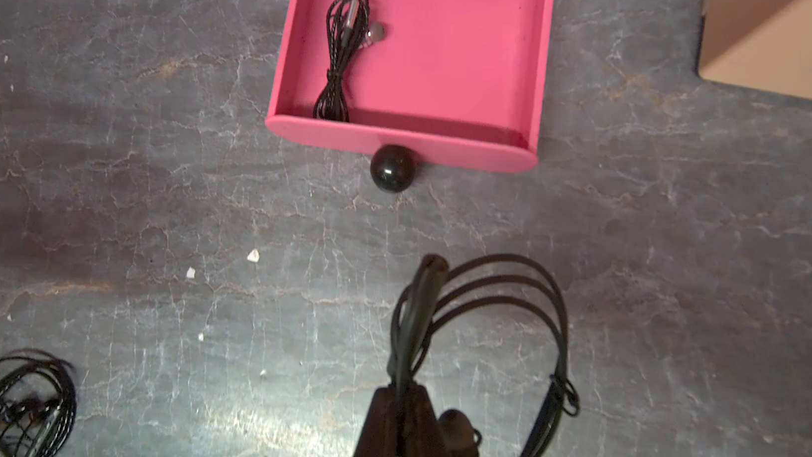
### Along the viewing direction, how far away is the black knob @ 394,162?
Close to 21.2 centimetres.

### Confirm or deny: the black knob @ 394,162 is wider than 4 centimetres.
no

